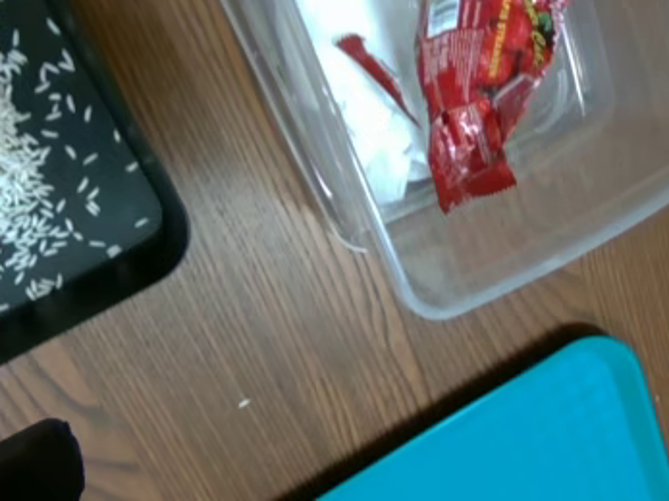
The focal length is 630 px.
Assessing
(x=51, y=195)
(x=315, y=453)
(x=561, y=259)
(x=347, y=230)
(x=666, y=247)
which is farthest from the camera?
(x=666, y=247)

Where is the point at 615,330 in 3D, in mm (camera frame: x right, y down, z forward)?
(193, 55, 416)

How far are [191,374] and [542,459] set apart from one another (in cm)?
24.5

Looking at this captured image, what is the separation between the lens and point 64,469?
0.315ft

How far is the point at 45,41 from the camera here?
0.904 feet

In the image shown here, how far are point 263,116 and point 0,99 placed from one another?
11.3 centimetres

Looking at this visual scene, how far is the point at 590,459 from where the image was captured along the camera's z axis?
434 mm

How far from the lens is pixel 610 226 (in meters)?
0.265

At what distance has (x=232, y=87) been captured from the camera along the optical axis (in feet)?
1.001

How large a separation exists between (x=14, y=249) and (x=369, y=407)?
0.205m

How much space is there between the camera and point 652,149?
31.0cm

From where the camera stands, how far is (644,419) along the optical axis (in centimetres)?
43.0

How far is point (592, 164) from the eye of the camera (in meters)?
0.338

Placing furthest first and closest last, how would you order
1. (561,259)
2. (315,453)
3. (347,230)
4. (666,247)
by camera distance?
(666,247)
(315,453)
(347,230)
(561,259)

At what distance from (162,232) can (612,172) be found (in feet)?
0.755

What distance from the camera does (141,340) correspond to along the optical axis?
32.3cm

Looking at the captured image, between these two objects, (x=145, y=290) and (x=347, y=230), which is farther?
(x=347, y=230)

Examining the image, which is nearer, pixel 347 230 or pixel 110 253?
pixel 110 253

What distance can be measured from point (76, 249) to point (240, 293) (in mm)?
81

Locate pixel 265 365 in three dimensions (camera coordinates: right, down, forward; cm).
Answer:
(-3.7, 6.2, 34.6)

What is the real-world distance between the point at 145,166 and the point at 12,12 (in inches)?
3.25

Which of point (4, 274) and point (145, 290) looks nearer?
point (4, 274)

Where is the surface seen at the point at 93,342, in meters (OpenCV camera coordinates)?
(-0.117, 0.045, 0.316)
